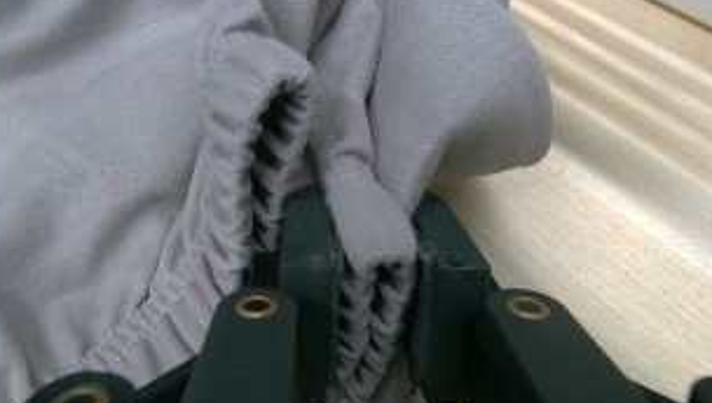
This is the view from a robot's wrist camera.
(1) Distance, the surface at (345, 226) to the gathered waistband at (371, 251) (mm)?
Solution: 7
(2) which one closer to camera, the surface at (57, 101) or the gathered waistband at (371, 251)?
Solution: gathered waistband at (371, 251)
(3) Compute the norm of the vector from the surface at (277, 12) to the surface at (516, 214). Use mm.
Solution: 79
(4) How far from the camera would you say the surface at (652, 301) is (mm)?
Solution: 128
